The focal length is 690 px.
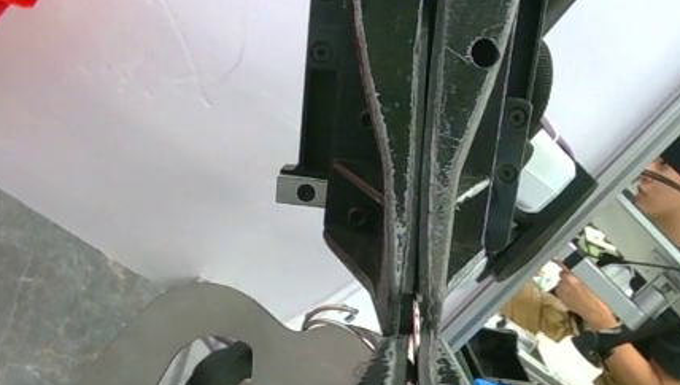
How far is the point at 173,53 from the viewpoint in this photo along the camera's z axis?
0.75 metres

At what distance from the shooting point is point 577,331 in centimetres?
147.2

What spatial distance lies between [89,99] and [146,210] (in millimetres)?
134

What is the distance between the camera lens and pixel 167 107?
30.30 inches

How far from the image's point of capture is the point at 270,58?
750 mm

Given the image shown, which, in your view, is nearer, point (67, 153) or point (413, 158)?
point (413, 158)

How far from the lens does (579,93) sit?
0.75 metres

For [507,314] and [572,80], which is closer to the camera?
[572,80]

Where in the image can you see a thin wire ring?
(332,315)

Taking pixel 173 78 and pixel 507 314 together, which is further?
pixel 507 314

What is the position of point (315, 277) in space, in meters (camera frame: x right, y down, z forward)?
(-0.028, 0.105, 0.848)

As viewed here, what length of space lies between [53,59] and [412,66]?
0.65 metres

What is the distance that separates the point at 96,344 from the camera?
25.45 inches

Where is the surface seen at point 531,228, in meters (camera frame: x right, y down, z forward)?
(0.161, 0.030, 0.563)

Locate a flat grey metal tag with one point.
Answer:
(197, 352)

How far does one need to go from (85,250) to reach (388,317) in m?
0.66

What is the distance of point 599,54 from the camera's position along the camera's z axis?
73.6 cm

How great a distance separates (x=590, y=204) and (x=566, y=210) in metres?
0.25

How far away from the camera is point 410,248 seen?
0.511 feet
